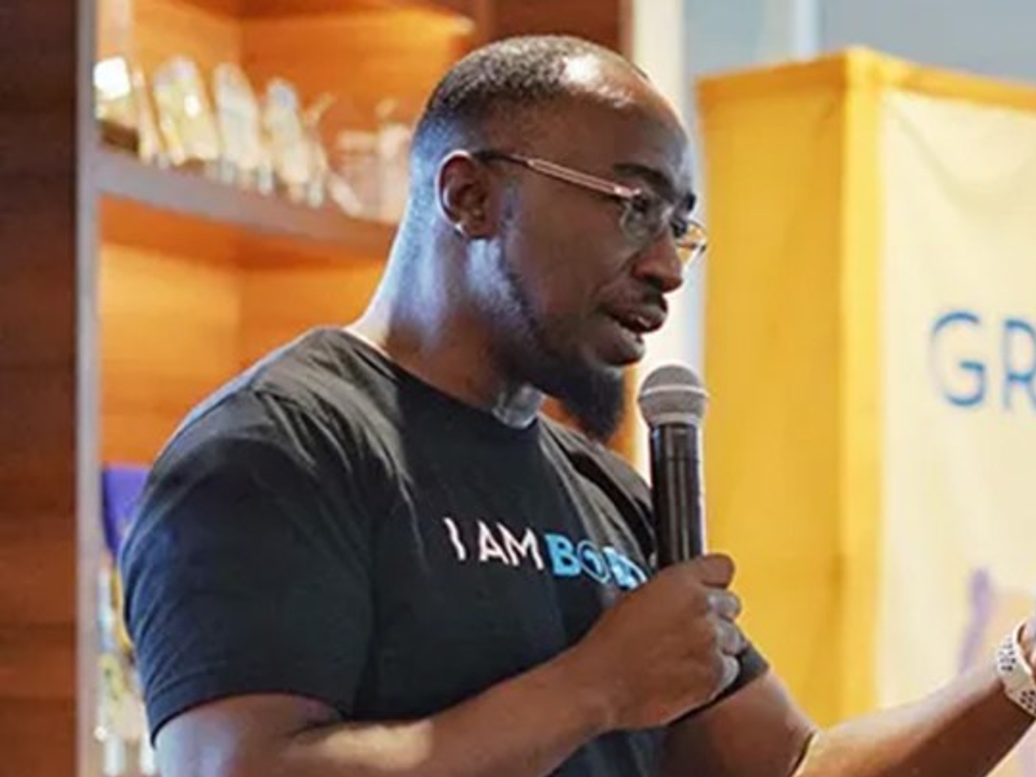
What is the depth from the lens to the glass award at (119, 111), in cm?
529.3
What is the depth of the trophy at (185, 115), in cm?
569.5
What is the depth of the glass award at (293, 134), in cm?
614.8
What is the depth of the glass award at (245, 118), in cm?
591.8
